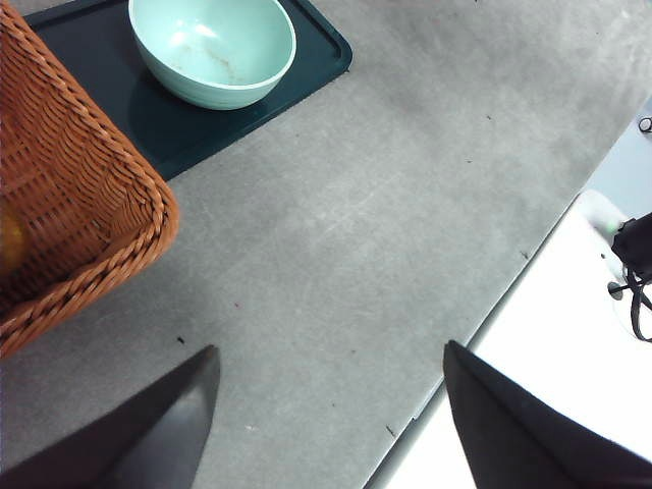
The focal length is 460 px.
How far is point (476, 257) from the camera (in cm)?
42.0
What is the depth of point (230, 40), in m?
0.40
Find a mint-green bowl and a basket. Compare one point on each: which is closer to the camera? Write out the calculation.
Mint-green bowl: pixel (213, 46), depth ≈ 40.0 cm
Basket: pixel (71, 194), depth ≈ 30.3 cm
Comparison: 30.3 < 40.0
Closer: basket
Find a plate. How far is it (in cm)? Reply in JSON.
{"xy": [182, 127], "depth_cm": 36.0}
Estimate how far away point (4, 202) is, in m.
0.29
